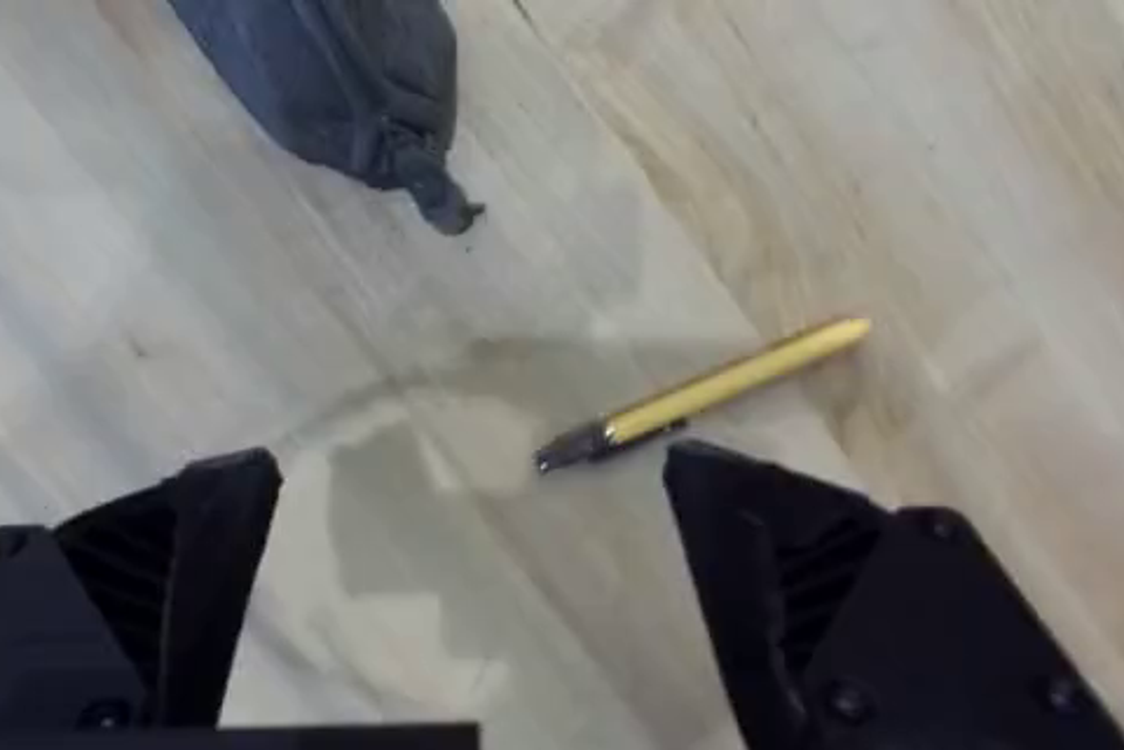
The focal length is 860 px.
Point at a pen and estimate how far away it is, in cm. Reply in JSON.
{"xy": [715, 385], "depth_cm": 34.9}
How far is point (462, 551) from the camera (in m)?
0.366
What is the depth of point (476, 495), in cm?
36.3
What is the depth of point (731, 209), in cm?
34.8
